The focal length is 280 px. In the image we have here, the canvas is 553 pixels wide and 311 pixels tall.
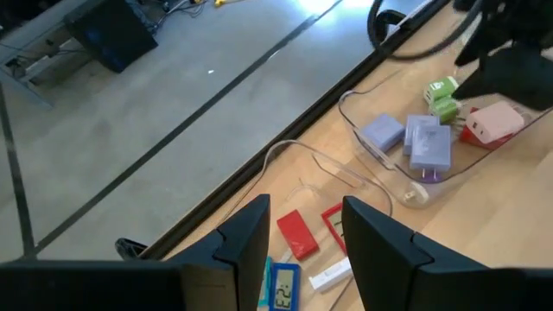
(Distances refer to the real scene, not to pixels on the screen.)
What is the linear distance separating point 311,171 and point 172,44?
8.308 feet

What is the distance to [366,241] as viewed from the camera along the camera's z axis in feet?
0.266

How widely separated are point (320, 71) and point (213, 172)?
928 mm

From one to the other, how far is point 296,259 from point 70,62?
3353 mm

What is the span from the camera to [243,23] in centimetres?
235.3

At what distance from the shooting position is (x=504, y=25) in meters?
0.310

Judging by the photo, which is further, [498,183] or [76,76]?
[76,76]

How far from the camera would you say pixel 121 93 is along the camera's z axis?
2351mm

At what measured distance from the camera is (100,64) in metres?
2.705

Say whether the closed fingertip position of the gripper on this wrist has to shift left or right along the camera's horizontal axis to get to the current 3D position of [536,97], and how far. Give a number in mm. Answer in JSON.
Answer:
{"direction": "right", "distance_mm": 216}

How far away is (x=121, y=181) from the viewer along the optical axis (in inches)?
71.14

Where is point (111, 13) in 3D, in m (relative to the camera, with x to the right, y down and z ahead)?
(-1.363, -1.177, 2.244)

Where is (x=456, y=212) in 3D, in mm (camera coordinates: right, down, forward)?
(233, 70, 364)

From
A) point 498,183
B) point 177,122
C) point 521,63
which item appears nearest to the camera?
point 521,63

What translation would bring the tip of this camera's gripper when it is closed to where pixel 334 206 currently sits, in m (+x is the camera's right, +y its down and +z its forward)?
(0.069, 0.048, 0.286)

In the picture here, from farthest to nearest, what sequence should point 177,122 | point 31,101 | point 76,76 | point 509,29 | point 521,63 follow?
1. point 76,76
2. point 31,101
3. point 177,122
4. point 509,29
5. point 521,63

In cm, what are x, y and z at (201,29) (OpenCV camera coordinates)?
(-69.4, -115.6, 249.8)

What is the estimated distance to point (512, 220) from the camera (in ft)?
1.118

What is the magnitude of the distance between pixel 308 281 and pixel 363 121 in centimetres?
27.1

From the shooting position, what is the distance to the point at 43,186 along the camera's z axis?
201.3 cm

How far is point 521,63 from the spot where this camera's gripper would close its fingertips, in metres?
0.262

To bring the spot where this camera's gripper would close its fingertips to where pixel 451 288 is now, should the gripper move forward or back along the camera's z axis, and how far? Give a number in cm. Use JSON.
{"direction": "back", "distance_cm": 6.2}

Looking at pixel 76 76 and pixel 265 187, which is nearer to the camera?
pixel 265 187

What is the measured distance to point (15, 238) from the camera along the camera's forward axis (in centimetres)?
181.7

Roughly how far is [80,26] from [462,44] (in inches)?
104.40

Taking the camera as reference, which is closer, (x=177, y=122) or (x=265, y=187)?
(x=265, y=187)

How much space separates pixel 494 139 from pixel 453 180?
72mm
